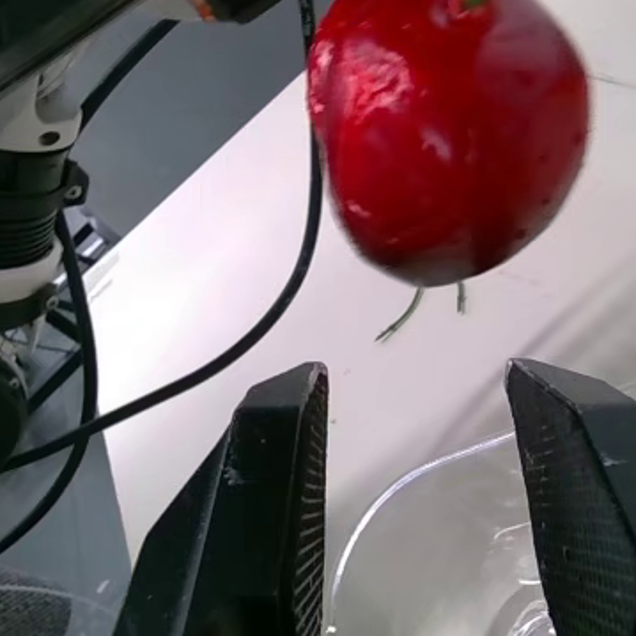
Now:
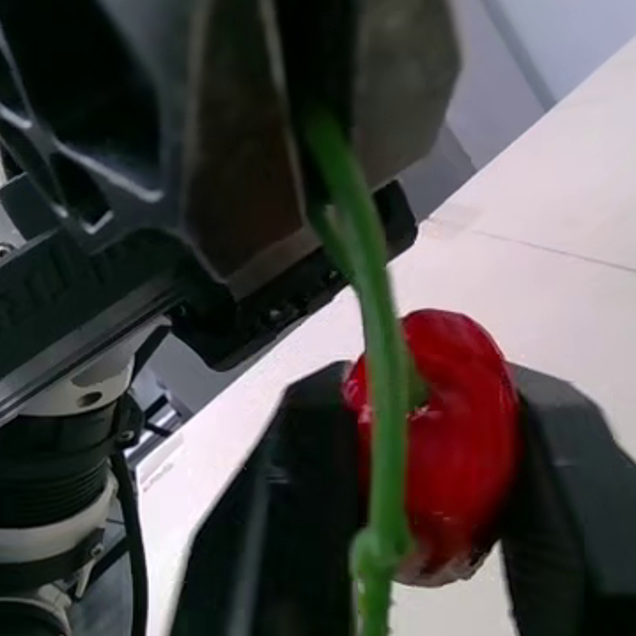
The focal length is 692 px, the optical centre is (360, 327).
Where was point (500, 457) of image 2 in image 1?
moved
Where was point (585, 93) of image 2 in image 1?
out of view
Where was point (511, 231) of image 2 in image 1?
hidden
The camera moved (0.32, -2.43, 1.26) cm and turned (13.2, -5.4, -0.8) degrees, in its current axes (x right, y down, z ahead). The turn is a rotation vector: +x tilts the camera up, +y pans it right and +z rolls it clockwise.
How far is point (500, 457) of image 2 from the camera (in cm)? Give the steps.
In image 1: it moved, so can't triangulate
Depth ≈ 7.2 cm
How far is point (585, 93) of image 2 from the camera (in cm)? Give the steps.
In image 1: out of view, so can't triangulate
Depth ≈ 71.6 cm
